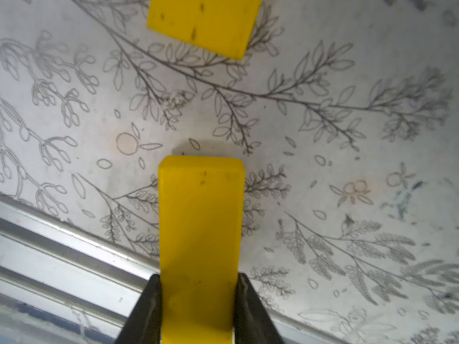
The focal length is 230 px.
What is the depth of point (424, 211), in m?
0.094
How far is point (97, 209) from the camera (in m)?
0.105
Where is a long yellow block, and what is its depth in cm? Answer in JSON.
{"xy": [200, 183], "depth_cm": 7.9}
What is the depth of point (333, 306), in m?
0.115
